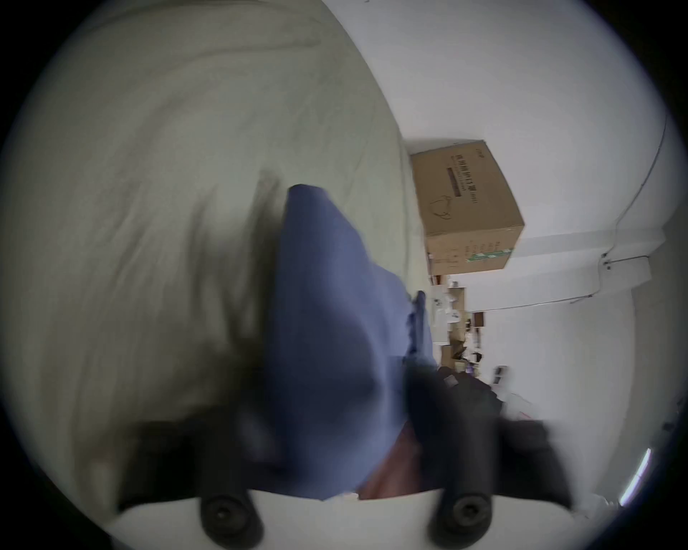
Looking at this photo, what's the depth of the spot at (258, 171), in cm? Approximately 9.8 cm.
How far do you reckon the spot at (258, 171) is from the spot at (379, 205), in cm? I'd say 21.5 cm.
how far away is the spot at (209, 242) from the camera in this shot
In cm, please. 7.3 cm from the camera.
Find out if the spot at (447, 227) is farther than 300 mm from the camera Yes.
